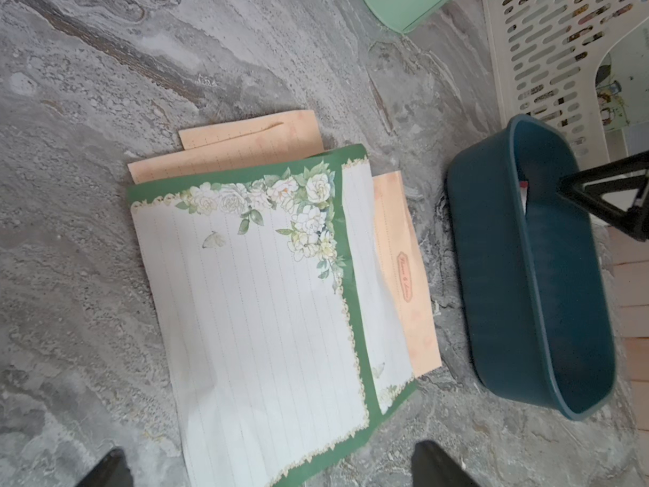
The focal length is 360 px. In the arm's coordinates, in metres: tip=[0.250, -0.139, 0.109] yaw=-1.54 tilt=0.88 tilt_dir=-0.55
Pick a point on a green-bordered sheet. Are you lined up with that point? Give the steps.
Green-bordered sheet: at (290, 368)
Spot straight below the gripper: (161, 406)
Offset right in the image ≈ 0.065 m
Offset up in the image ≈ 0.015 m
Image right, in the arm's axes = (cos(yaw), sin(yaw)) = (cos(-1.54), sin(-1.54)) = (0.031, -1.000)
Image up, in the arm's axes = (-sin(yaw), cos(yaw)) = (1.000, 0.031)
Move = offset right × image right + offset up × image up = 0.065 × (0.031, -1.000) + 0.015 × (1.000, 0.031) = (0.017, -0.065) m
Target = tip + move = (0.250, -0.139) + (0.017, -0.065) = (0.267, -0.204) m
Distance to move = √(0.017² + (-0.065)²) = 0.067 m
Lined up (within 0.02 m)? 0.067 ≥ 0.02, so no
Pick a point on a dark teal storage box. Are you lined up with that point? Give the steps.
Dark teal storage box: at (539, 332)
Spot straight below the gripper: (161, 406)
Offset right in the image ≈ 0.262 m
Offset up in the image ≈ 0.036 m
Image right, in the arm's axes = (cos(yaw), sin(yaw)) = (cos(-1.54), sin(-1.54)) = (0.031, -1.000)
Image up, in the arm's axes = (-sin(yaw), cos(yaw)) = (1.000, 0.031)
Move = offset right × image right + offset up × image up = 0.262 × (0.031, -1.000) + 0.036 × (1.000, 0.031) = (0.044, -0.261) m
Target = tip + move = (0.250, -0.139) + (0.044, -0.261) = (0.294, -0.400) m
Distance to move = √(0.044² + (-0.261)²) = 0.265 m
Lined up (within 0.02 m)? 0.265 ≥ 0.02, so no
